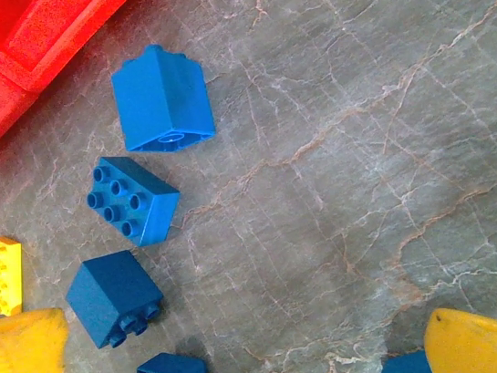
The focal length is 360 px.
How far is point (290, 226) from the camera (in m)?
0.161
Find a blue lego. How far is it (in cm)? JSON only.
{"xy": [158, 88], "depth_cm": 15.5}
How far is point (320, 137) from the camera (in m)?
0.150
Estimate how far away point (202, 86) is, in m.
0.179
